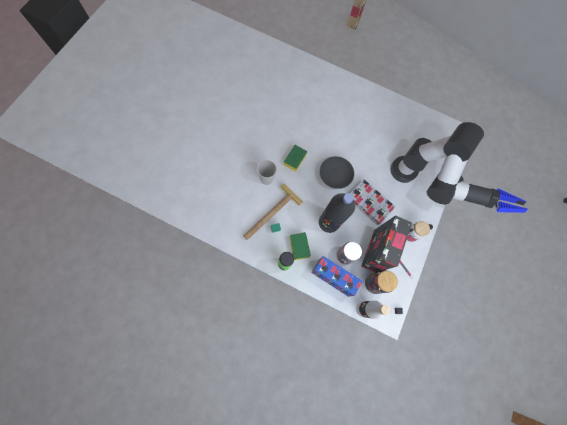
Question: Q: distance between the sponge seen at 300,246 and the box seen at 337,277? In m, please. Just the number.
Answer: 0.18

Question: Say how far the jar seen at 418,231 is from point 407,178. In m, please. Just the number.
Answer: 0.26

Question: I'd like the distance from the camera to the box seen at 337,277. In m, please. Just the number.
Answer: 1.16

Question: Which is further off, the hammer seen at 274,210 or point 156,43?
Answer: point 156,43

